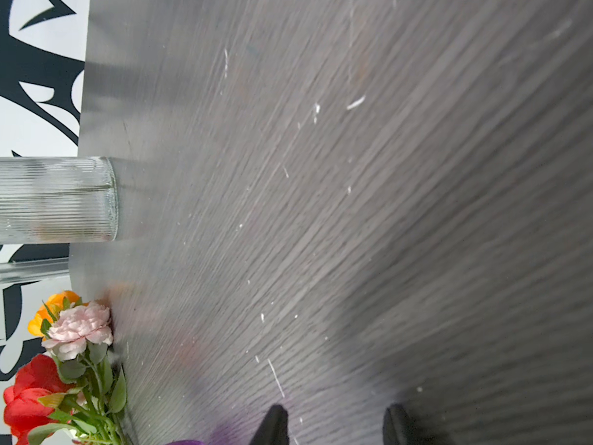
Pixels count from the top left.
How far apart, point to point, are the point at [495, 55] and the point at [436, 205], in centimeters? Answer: 3.2
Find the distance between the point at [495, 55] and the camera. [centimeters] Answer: 6.4
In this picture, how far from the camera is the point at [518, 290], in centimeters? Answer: 6.2
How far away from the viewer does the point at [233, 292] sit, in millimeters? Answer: 172
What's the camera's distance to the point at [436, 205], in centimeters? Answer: 7.7
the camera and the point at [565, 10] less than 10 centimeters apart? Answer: Yes
